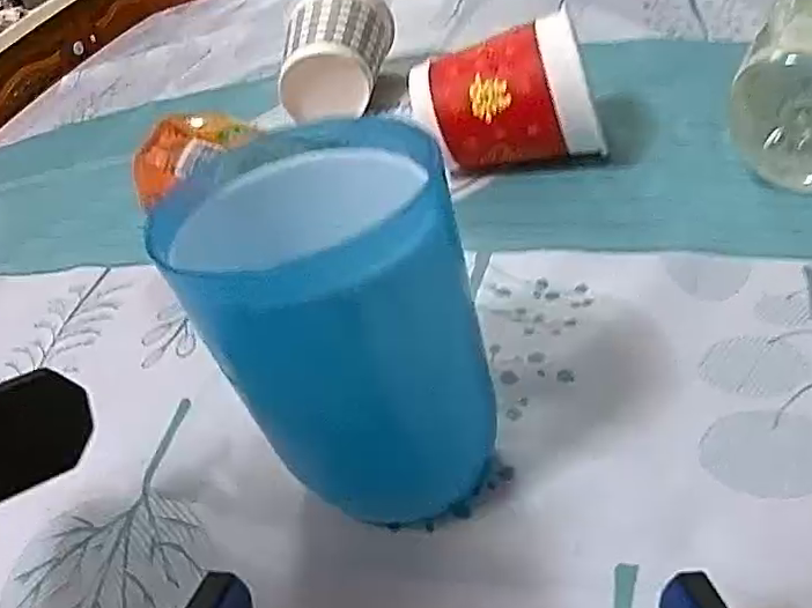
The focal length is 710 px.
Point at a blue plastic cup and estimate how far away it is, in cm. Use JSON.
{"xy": [314, 259], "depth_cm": 12.7}
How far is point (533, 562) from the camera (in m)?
0.186
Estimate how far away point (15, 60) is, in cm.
129.8
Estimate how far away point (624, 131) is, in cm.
32.6
